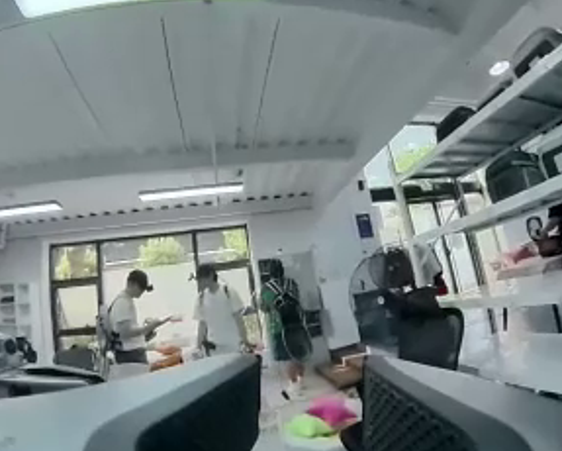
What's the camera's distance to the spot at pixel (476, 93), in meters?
5.557

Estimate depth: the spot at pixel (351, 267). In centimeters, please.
491.0

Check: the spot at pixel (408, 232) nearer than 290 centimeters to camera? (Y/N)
Y

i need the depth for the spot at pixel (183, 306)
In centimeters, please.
456.1

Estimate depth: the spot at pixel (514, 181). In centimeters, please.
114.1

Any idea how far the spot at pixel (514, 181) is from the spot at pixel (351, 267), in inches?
152.8

